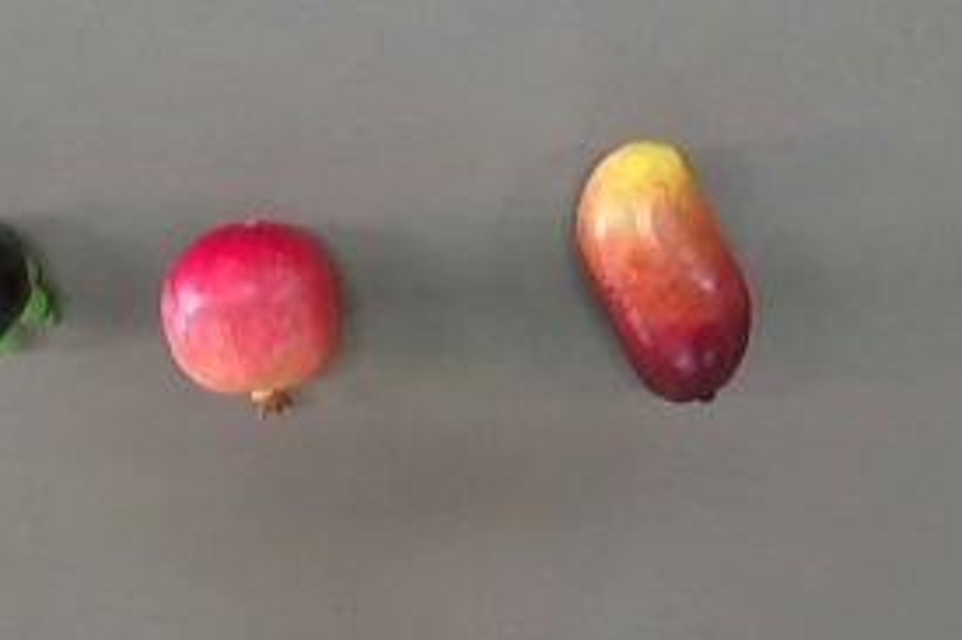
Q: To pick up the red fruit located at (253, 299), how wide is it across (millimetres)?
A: 75 mm
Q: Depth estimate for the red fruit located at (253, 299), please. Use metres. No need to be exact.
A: 0.58 m
